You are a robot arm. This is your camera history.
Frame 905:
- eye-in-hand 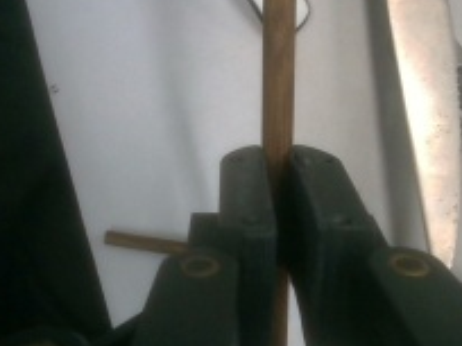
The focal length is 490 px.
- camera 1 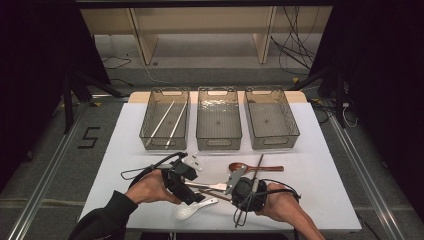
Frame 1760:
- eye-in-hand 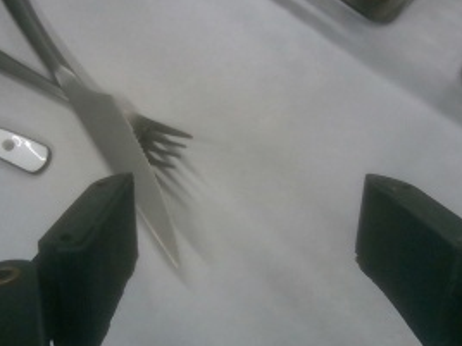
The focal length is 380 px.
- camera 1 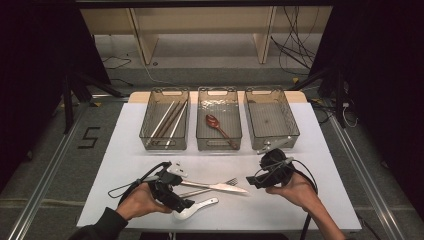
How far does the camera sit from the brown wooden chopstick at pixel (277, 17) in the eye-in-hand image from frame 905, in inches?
~3.2 in.
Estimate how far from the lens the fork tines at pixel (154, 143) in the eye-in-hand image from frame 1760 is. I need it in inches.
~7.8 in.
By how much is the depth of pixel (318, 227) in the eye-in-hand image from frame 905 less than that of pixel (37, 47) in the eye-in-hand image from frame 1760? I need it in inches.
5.8 in.
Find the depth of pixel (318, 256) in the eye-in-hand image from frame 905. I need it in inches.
~2.8 in.
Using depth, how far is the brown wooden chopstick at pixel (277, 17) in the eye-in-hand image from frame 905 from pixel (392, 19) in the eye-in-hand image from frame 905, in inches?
~3.6 in.
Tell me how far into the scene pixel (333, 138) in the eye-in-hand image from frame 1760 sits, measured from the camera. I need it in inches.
~7.6 in.
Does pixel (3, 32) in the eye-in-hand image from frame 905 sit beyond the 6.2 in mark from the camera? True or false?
True.
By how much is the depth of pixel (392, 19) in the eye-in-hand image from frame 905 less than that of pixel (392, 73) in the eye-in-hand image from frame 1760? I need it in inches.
1.6 in.
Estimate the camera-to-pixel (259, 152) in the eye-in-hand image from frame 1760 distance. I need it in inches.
~7.6 in.
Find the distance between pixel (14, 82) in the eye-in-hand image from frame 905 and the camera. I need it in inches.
~8.2 in.
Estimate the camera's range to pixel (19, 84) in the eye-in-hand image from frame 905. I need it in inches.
~8.2 in.
